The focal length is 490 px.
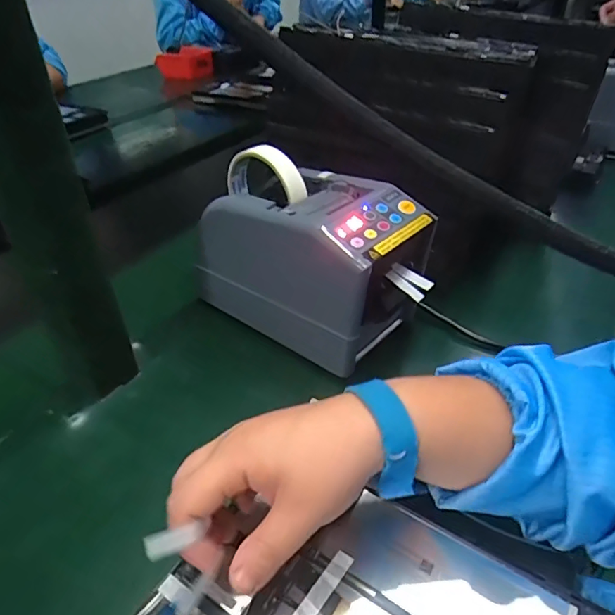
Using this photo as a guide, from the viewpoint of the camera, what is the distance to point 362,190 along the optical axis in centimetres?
41.9

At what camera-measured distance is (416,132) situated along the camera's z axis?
47.6 centimetres

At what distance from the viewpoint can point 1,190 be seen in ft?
0.975

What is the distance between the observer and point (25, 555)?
30.4cm

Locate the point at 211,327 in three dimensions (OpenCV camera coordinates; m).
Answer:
(-0.093, 0.019, 0.475)

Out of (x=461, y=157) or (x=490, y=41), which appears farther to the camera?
(x=490, y=41)

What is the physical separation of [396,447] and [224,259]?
0.858 ft

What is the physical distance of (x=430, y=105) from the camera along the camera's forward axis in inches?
18.03

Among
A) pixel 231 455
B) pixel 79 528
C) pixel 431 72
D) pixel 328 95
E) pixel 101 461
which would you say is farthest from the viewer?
pixel 328 95

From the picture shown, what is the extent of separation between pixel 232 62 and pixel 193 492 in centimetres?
145.7

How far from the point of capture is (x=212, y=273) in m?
0.471

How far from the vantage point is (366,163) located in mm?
516

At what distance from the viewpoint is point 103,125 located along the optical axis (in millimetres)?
1118

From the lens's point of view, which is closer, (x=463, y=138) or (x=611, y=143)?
(x=463, y=138)

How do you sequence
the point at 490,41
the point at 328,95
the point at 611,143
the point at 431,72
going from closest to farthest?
the point at 431,72
the point at 328,95
the point at 490,41
the point at 611,143

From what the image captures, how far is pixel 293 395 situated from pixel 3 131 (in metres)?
0.265

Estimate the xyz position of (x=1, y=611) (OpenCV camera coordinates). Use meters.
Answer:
(-0.175, 0.174, 0.281)

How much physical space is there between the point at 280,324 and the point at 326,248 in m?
0.099

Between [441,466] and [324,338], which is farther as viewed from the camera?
[324,338]

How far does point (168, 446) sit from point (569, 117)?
528 mm

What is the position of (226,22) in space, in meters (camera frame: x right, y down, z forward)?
(-0.271, -0.959, 1.653)

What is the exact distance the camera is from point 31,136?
0.283 metres

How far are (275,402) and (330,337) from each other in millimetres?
69
